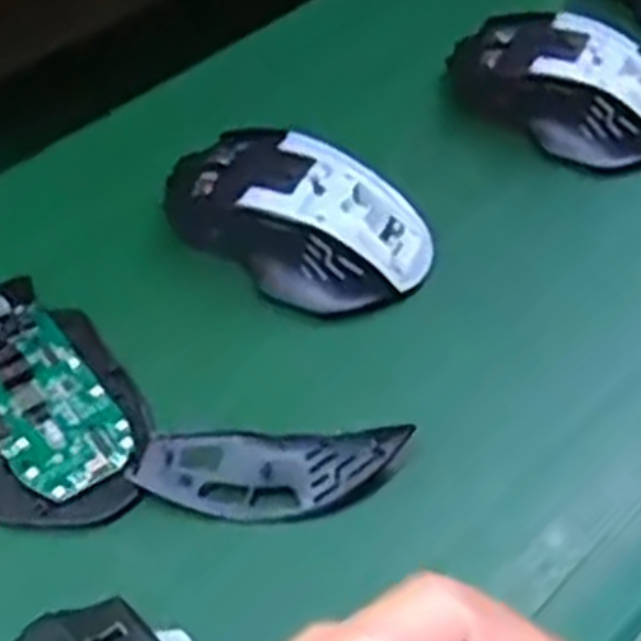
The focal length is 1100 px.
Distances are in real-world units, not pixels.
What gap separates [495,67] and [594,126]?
5.5 cm

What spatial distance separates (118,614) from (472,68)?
31.8 centimetres

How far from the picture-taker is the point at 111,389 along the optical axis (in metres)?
0.432

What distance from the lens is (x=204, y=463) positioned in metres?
0.407

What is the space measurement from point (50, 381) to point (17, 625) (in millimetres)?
96

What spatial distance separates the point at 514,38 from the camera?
0.543 meters

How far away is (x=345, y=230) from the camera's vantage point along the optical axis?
1.496ft

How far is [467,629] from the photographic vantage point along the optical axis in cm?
18.3

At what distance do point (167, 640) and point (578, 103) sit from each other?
0.313 meters

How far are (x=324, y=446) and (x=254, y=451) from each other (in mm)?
26

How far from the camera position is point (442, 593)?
0.611ft

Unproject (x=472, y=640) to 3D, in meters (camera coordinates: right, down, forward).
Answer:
(0.026, 0.054, 0.183)

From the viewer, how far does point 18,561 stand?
0.390 metres

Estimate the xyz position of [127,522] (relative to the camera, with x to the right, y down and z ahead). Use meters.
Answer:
(-0.069, 0.073, 0.396)

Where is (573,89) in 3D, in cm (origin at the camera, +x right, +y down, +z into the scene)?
(11.7, -10.6, 51.6)

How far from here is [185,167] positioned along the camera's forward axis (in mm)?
493

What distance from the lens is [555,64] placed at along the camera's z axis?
1.699 ft
